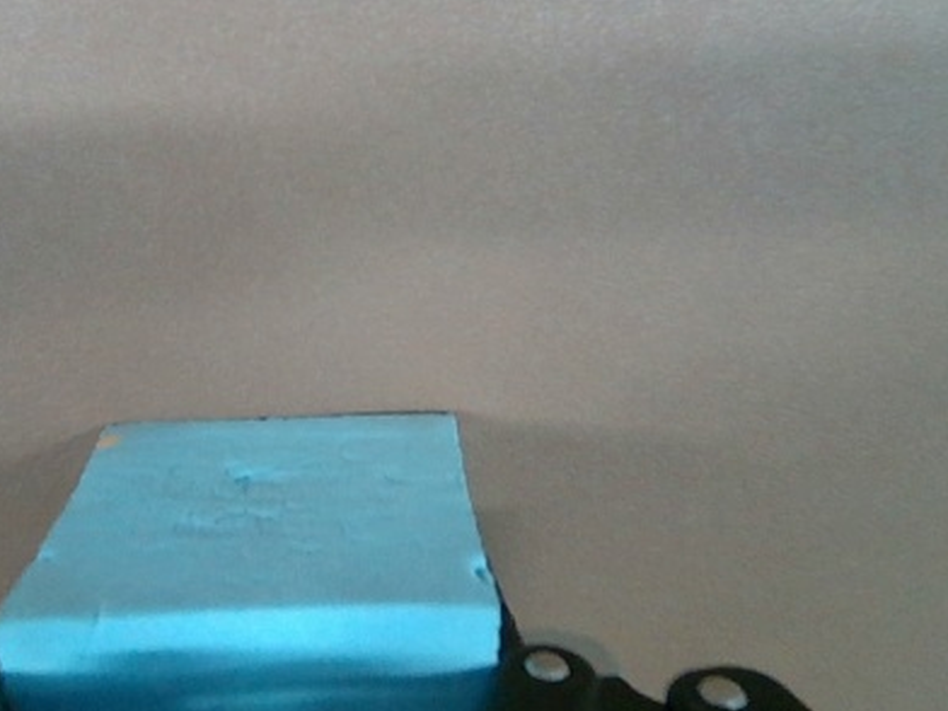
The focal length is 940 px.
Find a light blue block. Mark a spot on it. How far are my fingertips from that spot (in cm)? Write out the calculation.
Where the fingertips would meet: at (275, 571), depth ≈ 16.4 cm
Light blue block: at (252, 620), depth ≈ 10.5 cm
Forward = object depth - fingertip depth = 10.5 - 16.4 = -5.9 cm
Right of the fingertips ≈ 0.1 cm
Down from the fingertips ≈ -1.6 cm
Total distance = √(forward² + right² + down²) = √((-5.9)² + 0.1² + (-1.6)²) = 6.1 cm
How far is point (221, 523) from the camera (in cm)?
12.5
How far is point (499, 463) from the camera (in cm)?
16.8
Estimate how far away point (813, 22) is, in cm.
15.3
